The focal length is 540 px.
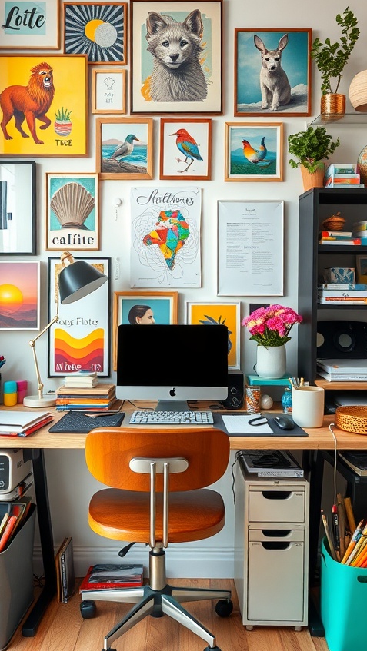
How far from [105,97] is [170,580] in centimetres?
221

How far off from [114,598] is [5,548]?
448 mm

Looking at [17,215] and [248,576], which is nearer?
[248,576]

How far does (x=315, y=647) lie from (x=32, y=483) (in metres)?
1.38

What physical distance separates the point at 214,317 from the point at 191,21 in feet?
4.34

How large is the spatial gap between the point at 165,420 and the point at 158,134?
130cm

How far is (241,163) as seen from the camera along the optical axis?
7.96ft

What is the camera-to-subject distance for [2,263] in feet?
7.99

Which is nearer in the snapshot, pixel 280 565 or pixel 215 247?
pixel 280 565

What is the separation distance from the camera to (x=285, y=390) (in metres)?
2.33

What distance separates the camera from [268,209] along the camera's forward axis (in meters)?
2.43

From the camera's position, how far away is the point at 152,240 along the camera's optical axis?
244cm

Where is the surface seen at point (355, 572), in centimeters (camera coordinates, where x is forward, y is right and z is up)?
(186, 59, -85)

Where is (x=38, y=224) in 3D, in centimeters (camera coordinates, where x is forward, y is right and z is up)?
(246, -67, 46)

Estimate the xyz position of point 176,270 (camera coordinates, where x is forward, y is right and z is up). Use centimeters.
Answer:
(245, -3, 25)

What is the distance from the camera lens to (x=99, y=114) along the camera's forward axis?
2.42 meters

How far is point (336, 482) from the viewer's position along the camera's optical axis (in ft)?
8.07

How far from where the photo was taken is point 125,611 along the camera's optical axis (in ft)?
7.14

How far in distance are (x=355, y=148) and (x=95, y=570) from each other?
2247 mm

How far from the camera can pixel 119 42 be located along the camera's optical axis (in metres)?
2.40

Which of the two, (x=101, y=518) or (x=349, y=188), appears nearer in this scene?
(x=101, y=518)
